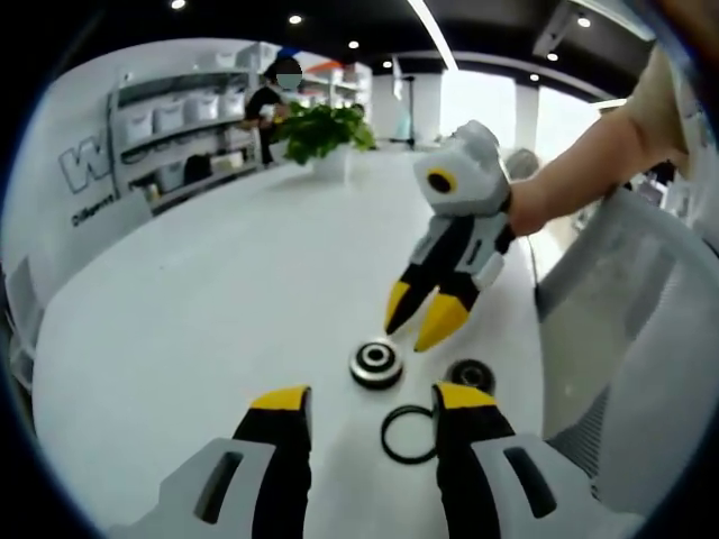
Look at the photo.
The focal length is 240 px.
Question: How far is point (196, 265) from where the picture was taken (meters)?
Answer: 0.339 m

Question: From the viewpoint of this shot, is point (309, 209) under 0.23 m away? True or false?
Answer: False

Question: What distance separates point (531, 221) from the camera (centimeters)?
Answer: 20.5 cm

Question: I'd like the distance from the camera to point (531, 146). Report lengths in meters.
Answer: 3.559 m

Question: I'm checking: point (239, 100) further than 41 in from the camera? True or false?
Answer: True

